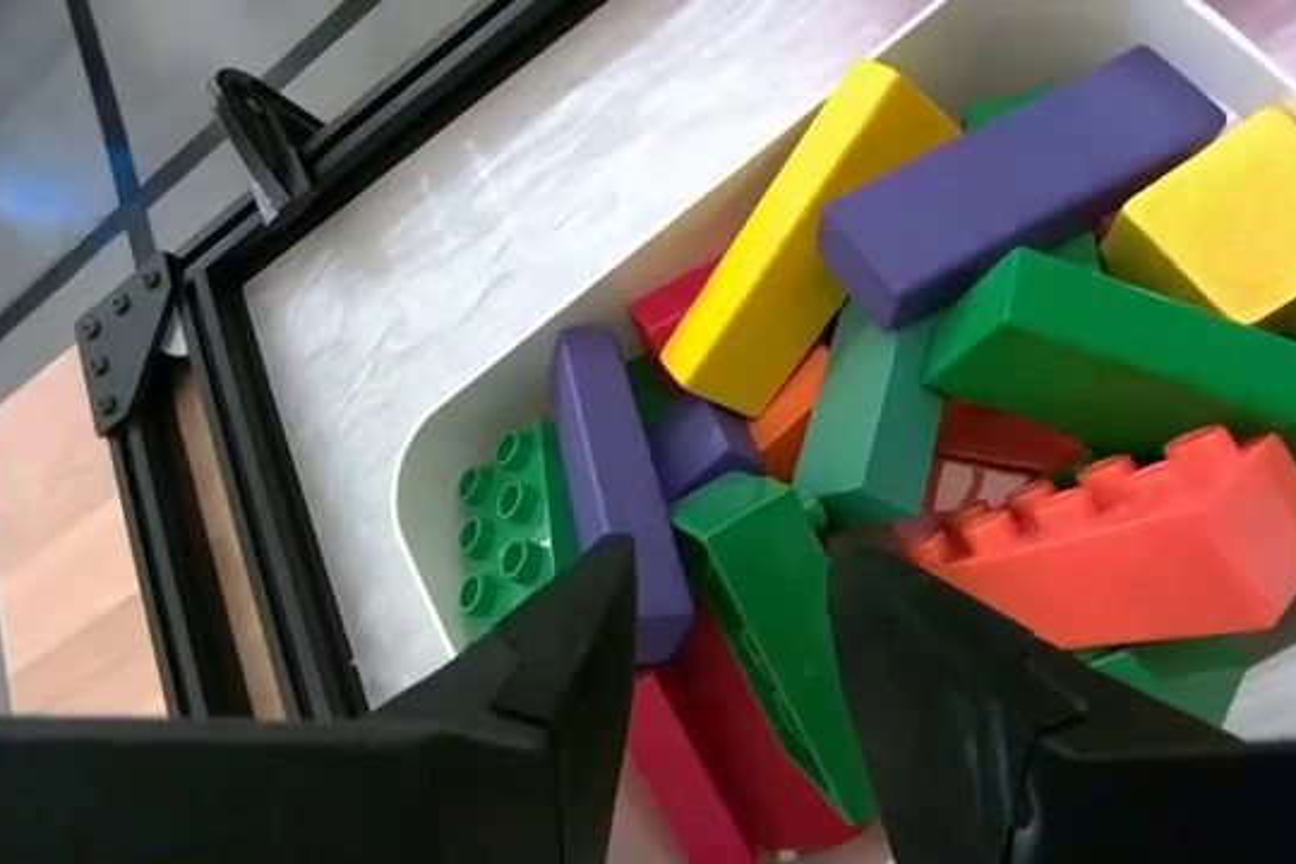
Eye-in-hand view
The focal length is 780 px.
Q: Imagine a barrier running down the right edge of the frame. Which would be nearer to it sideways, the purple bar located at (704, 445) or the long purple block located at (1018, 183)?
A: the long purple block
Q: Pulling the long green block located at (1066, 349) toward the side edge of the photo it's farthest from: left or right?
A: left
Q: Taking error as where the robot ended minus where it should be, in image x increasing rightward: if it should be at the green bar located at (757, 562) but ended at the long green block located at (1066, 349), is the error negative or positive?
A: positive
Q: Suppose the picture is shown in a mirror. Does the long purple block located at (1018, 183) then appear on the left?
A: yes
